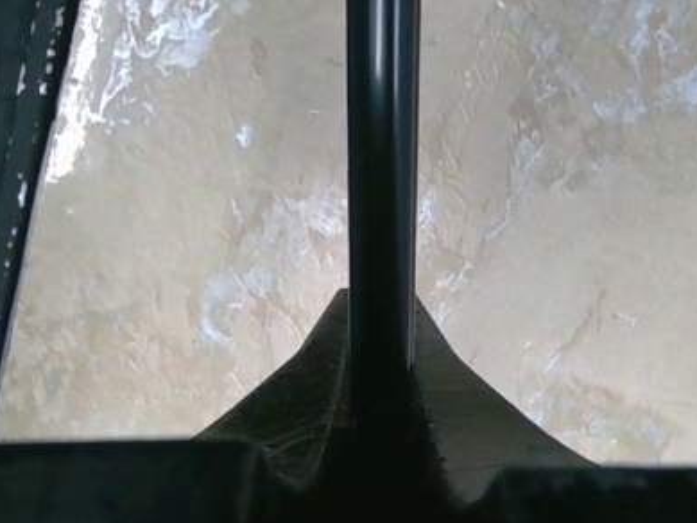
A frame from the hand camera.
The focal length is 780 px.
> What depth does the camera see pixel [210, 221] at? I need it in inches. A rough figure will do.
Roughly 13 inches from the viewpoint.
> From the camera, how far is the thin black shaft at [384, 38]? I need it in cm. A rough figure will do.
Somewhere near 8 centimeters.
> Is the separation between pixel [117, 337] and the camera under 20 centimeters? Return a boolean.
False
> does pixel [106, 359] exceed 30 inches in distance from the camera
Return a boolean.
False
